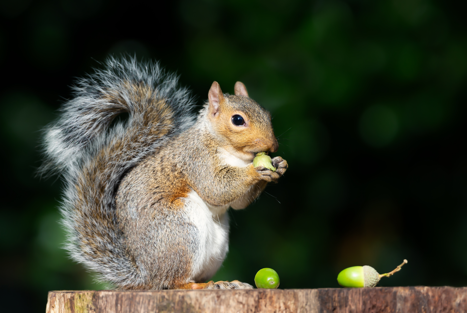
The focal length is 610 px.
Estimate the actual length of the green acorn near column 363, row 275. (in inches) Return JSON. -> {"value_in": 2.0}
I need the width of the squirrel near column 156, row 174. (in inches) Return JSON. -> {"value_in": 7.5}
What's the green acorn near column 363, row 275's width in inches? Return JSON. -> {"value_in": 0.6}
